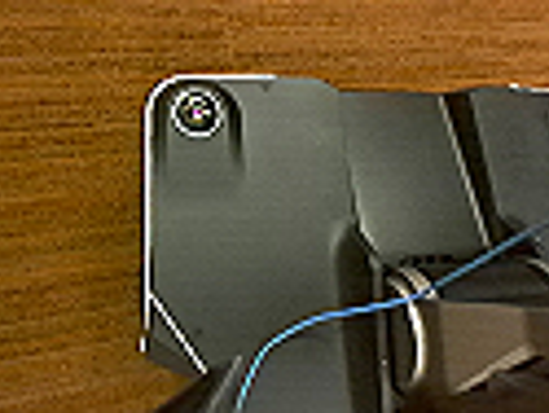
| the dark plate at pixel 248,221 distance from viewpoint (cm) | 44 |
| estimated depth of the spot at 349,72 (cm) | 79 |
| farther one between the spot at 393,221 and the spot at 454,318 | spot at 393,221 |
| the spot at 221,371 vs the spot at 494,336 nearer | spot at 221,371 |
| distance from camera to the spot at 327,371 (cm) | 40 |
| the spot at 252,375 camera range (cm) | 39 |
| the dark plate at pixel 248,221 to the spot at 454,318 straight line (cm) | 23 |
